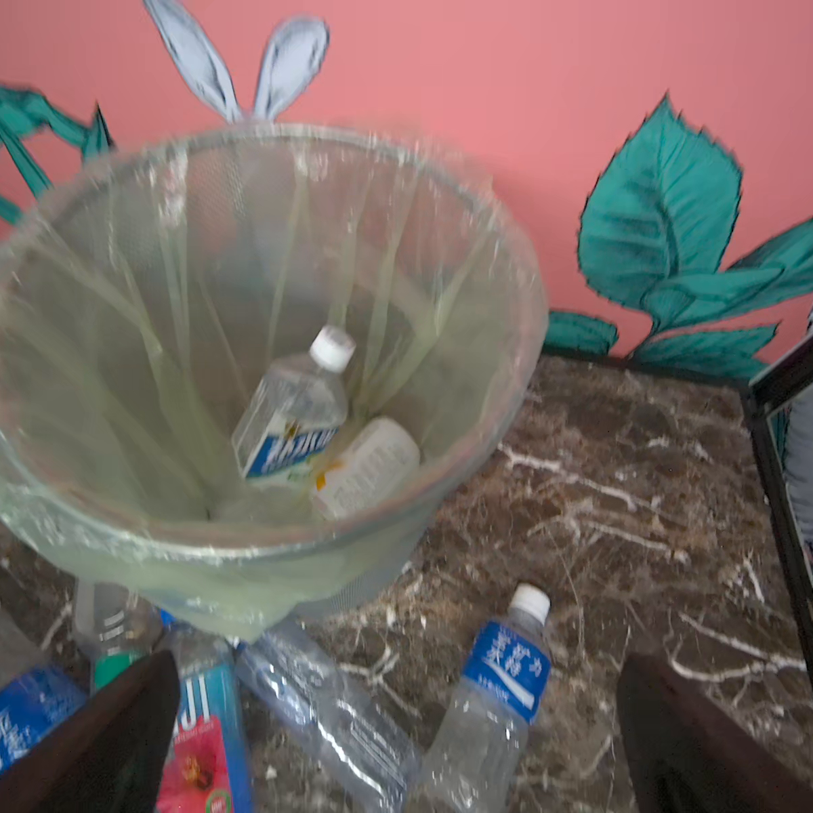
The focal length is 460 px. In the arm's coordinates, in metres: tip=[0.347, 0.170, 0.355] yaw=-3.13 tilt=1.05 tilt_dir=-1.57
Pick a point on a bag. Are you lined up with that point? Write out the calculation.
Bag: at (45, 493)
Going straight down, the gripper lands at: (377, 725)
Error right in the picture ≈ -0.123 m
Error up in the picture ≈ 0.061 m
Picture right, in the arm's axes = (cos(yaw), sin(yaw)) = (cos(-3.13), sin(-3.13)) = (-1.000, -0.012)
Picture up, in the arm's axes = (-sin(yaw), cos(yaw)) = (0.012, -1.000)
Move = error right × picture right + error up × picture up = -0.123 × (-1.000, -0.012) + 0.061 × (0.012, -1.000) = (0.124, -0.060) m
Target = tip + move = (0.347, 0.170) + (0.124, -0.060) = (0.471, 0.110) m
Distance to move = √(0.124² + (-0.060)²) = 0.138 m
Lined up (within 0.02 m)? 0.138 ≥ 0.02, so no
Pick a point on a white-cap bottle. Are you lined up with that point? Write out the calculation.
White-cap bottle: at (292, 415)
Going straight down, the gripper lands at: (377, 725)
Error right in the picture ≈ -0.069 m
Error up in the picture ≈ 0.187 m
Picture right, in the arm's axes = (cos(yaw), sin(yaw)) = (cos(-3.13), sin(-3.13)) = (-1.000, -0.012)
Picture up, in the arm's axes = (-sin(yaw), cos(yaw)) = (0.012, -1.000)
Move = error right × picture right + error up × picture up = -0.069 × (-1.000, -0.012) + 0.187 × (0.012, -1.000) = (0.071, -0.186) m
Target = tip + move = (0.347, 0.170) + (0.071, -0.186) = (0.418, -0.016) m
Distance to move = √(0.071² + (-0.186)²) = 0.199 m
Lined up (within 0.02 m)? 0.199 ≥ 0.02, so no
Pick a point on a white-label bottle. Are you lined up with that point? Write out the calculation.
White-label bottle: at (364, 465)
Going straight down, the gripper lands at: (377, 725)
Error right in the picture ≈ -0.012 m
Error up in the picture ≈ 0.163 m
Picture right, in the arm's axes = (cos(yaw), sin(yaw)) = (cos(-3.13), sin(-3.13)) = (-1.000, -0.012)
Picture up, in the arm's axes = (-sin(yaw), cos(yaw)) = (0.012, -1.000)
Move = error right × picture right + error up × picture up = -0.012 × (-1.000, -0.012) + 0.163 × (0.012, -1.000) = (0.014, -0.163) m
Target = tip + move = (0.347, 0.170) + (0.014, -0.163) = (0.361, 0.007) m
Distance to move = √(0.014² + (-0.163)²) = 0.164 m
Lined up (within 0.02 m)? 0.164 ≥ 0.02, so no
